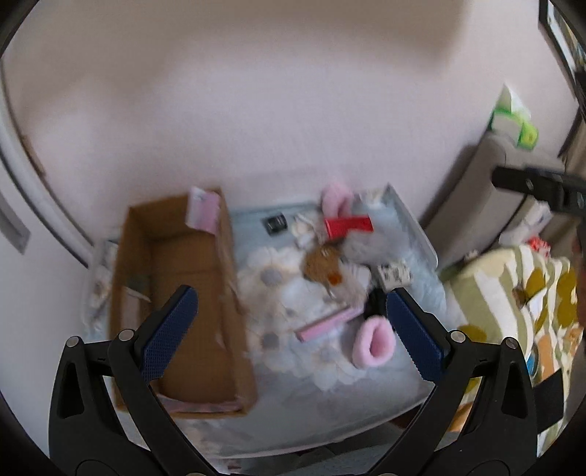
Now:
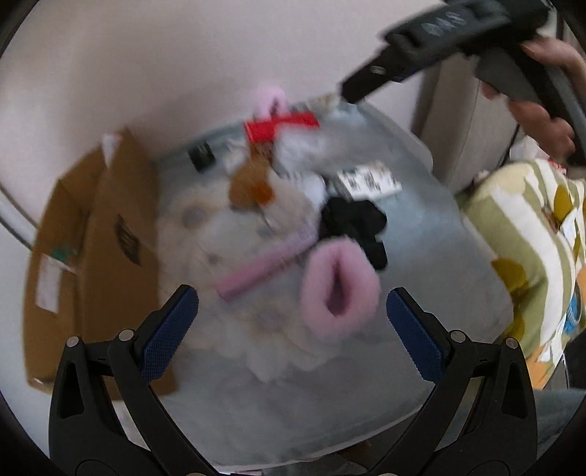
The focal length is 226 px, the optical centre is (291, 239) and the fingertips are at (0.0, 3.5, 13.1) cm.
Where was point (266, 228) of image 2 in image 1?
[328, 296]
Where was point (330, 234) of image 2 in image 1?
[374, 312]
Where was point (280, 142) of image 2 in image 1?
[347, 240]
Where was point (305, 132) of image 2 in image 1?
[363, 234]
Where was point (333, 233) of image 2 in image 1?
[376, 312]
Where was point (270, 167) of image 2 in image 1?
[338, 258]
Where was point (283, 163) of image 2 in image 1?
[347, 256]
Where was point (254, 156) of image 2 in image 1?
[327, 246]
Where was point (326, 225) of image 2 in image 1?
[371, 305]
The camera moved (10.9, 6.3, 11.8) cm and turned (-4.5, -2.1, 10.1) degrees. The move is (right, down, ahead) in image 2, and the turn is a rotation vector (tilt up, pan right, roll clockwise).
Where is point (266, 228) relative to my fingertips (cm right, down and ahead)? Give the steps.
Match in image 1: (328, 296)
Lens distortion: small
Without the rotation = (328, 296) rotated by (4.5, 2.1, -10.1) degrees = (344, 270)
Shift in x = 344 - 266 = 78 px
Pixels from centre = 344 - 291 = 53 px
Depth = (focal length * move right - pixels from centre * move ahead) / shift = (226 * 10.9 - 53 * 11.8) / 78 = (2463.4 - 625.4) / 78 = 1838 / 78 = 23.6 cm
Right of the camera = (x - centre x) * depth / focal length = (266 - 291) * 23.6 / 226 = -2.6 cm
Down from the camera = (y - centre y) * depth / focal length = (228 - 239) * 23.6 / 226 = -1.1 cm
Offset = (right, down, depth) - fingertips = (-2.6, -1.1, 23.6) - (0.0, 3.5, 13.1) = (-2.6, -4.6, 10.5) cm
Between the fingers? no
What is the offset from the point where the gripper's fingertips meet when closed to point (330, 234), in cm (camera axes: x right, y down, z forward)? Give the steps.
Match in image 1: (374, 312)
Lens distortion: too large to triangulate
Depth ~ 21.1 cm
Right of the camera = (x - centre x) * depth / focal length = (330 - 291) * 21.1 / 226 = 3.6 cm
Down from the camera = (y - centre y) * depth / focal length = (234 - 239) * 21.1 / 226 = -0.5 cm
Offset = (right, down, depth) - fingertips = (3.6, -0.5, 21.1) - (0.0, 3.5, 13.1) = (3.6, -4.0, 8.0) cm
Between the fingers? no
